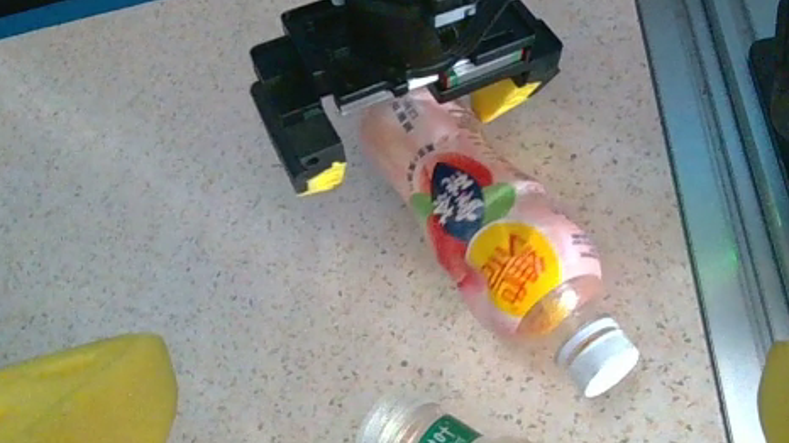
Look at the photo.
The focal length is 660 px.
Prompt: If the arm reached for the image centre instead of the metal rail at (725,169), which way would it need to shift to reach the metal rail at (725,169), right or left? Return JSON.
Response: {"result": "right"}

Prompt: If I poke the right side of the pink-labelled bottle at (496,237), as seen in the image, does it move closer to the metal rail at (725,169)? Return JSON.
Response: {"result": "no"}

